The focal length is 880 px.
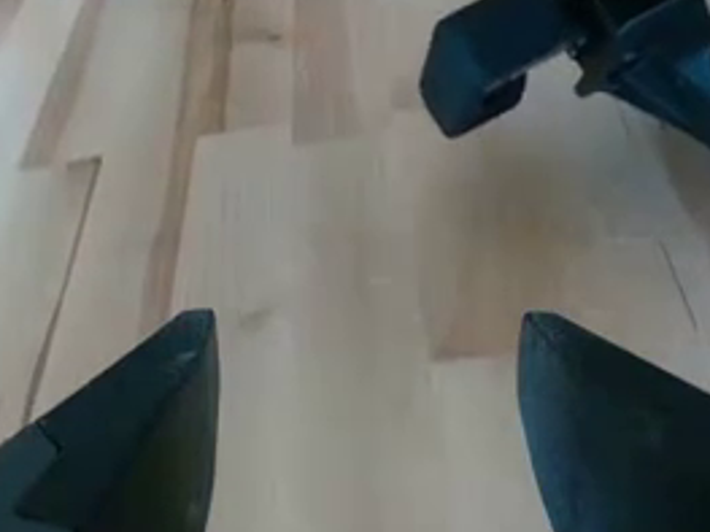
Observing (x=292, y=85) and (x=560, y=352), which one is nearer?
(x=560, y=352)

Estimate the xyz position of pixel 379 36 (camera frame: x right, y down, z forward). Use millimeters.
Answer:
(10, -109, 408)

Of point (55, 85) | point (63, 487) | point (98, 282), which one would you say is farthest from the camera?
point (55, 85)

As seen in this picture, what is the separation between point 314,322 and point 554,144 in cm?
11.5

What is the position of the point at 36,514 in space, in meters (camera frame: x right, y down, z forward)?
(-0.022, 0.017, 0.059)

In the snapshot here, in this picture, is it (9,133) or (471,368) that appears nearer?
(471,368)

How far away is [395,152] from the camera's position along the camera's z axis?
34.4 centimetres

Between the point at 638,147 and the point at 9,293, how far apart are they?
0.788 ft

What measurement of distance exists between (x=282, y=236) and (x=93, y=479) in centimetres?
25.8

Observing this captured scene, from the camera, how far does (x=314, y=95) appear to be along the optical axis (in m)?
0.38

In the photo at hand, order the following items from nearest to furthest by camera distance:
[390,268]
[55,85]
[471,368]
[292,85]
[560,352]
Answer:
[560,352]
[471,368]
[390,268]
[292,85]
[55,85]

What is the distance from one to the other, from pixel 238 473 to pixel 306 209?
113 millimetres

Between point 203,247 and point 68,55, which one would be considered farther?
point 68,55

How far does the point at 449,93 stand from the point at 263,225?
0.09 metres

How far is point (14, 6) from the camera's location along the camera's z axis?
51.2cm

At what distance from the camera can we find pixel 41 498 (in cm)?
6.2

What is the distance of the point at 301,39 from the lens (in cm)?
42.0

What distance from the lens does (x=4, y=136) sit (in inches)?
16.10

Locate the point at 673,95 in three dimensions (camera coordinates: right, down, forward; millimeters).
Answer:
(101, -55, 285)

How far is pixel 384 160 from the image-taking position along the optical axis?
34.2 centimetres

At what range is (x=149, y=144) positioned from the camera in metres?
0.38

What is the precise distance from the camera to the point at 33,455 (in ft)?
0.22

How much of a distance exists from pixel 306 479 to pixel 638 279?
11.8 centimetres
